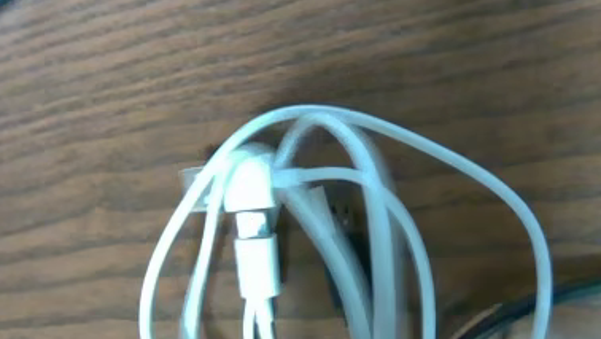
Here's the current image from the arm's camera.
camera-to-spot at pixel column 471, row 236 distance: 12.7 cm
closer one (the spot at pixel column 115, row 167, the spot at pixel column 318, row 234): the spot at pixel column 318, row 234
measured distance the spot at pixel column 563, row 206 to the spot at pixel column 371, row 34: 6.7 cm
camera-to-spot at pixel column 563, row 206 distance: 12.1 cm
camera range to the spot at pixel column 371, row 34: 14.0 cm
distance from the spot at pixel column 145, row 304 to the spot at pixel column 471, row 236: 9.4 cm
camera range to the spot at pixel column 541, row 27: 12.6 cm
